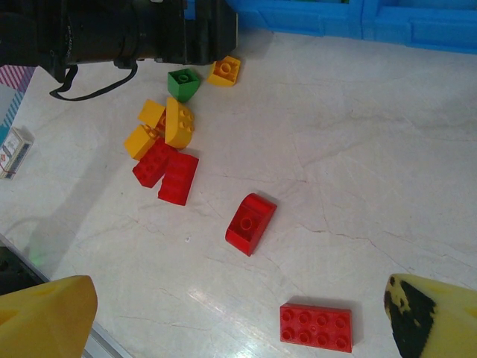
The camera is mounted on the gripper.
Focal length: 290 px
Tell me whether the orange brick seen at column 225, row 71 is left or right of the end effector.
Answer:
Left.
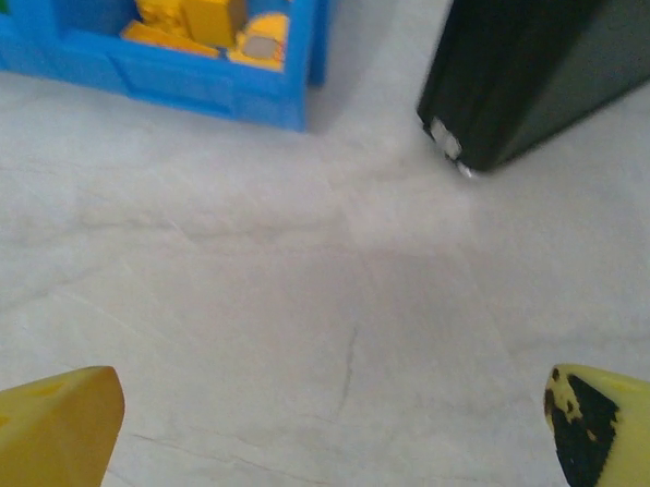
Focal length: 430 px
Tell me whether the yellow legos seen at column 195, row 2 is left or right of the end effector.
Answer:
Left.
